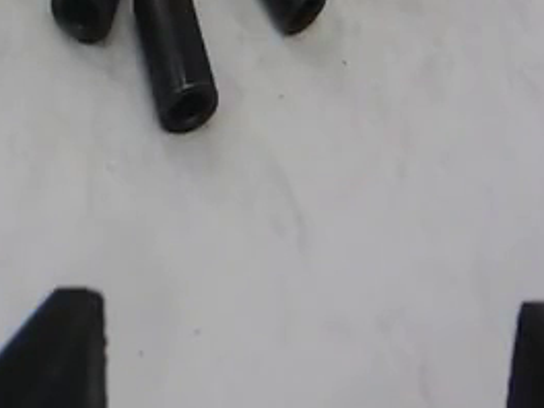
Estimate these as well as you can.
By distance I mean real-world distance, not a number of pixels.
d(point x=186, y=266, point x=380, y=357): 1.9 in
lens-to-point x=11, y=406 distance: 3.7 in
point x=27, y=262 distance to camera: 8.0 in
